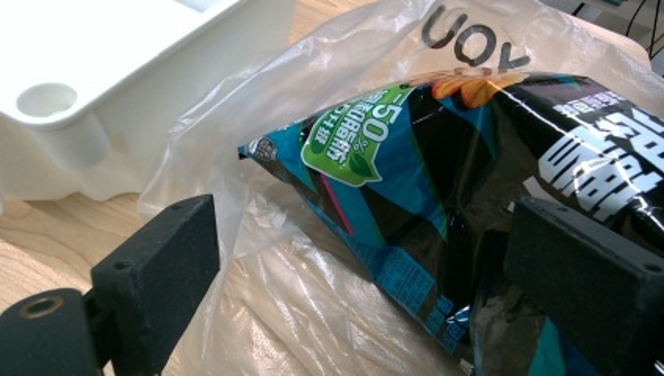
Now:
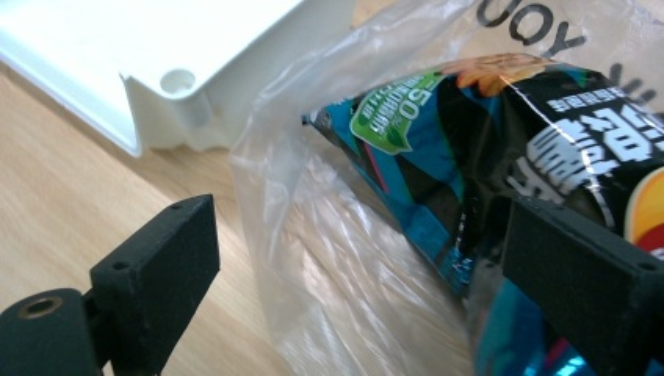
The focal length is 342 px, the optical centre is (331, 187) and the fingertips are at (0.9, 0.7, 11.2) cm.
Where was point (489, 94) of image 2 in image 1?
[475, 104]
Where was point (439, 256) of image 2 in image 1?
[423, 307]
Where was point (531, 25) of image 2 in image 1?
[476, 46]
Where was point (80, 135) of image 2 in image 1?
out of view
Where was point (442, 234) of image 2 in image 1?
[425, 280]
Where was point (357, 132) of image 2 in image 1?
[311, 162]
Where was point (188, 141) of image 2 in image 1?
[82, 188]
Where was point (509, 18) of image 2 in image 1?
[454, 38]
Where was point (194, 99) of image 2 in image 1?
[78, 124]
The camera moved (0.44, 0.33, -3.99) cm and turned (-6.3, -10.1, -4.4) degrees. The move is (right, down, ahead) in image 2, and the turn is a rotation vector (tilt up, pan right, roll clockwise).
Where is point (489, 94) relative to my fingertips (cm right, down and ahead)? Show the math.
Same point in image 1: (475, 104)
Lens distortion: small
Without the rotation = (475, 104) rotated by (6.3, 10.1, 4.4) degrees = (568, 68)
Parallax in x = 568 − 489 = 79 px
Pixels from centre = 568 − 331 = 237 px
Depth = (focal length × move right − pixels from centre × move ahead) / parallax = (342 × 0.44 − 237 × (-3.99)) / 79 = (150.48 − (-945.63)) / 79 = 1096.11 / 79 = 13.9 cm
Right of the camera = (x − centre x) × depth / focal length = (489 − 331) × 13.9 / 342 = 6.4 cm
Down from the camera = (y − centre y) × depth / focal length = (94 − 187) × 13.9 / 342 = -3.8 cm
From the fingertips = (right, down, depth) − fingertips = (6.4, -3.8, 13.9) − (0.9, 0.7, 11.2) = (5.5, -4.5, 2.7) cm
Between the fingers? no
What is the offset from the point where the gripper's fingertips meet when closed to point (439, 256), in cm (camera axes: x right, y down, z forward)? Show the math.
Same point in image 1: (423, 307)
Lens distortion: small
Without the rotation = (423, 307) rotated by (6.3, 10.1, 4.4) degrees = (479, 281)
Parallax in x = 479 − 439 = 40 px
Pixels from centre = 479 − 331 = 148 px
Depth = (focal length × move right − pixels from centre × move ahead) / parallax = (342 × 0.44 − 148 × (-3.99)) / 40 = (150.48 − (-590.52)) / 40 = 741 / 40 = 18.5 cm
Right of the camera = (x − centre x) × depth / focal length = (439 − 331) × 18.5 / 342 = 5.8 cm
Down from the camera = (y − centre y) × depth / focal length = (256 − 187) × 18.5 / 342 = 3.7 cm
From the fingertips = (right, down, depth) − fingertips = (5.8, 3.7, 18.5) − (0.9, 0.7, 11.2) = (4.9, 3.0, 7.3) cm
Between the fingers? no
